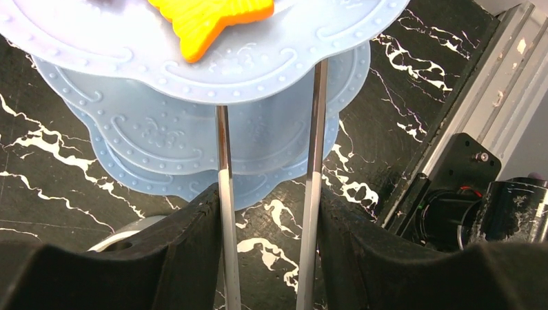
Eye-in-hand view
> Calculate the distance from the surface at (x=289, y=141) to the surface at (x=170, y=237). No need to be exact.
~113 mm.
> Which is closer: the surface at (x=409, y=141), the surface at (x=273, y=177)?
The surface at (x=273, y=177).
> Quick one: depth of the surface at (x=411, y=234)? No need to be exact.
~320 mm.
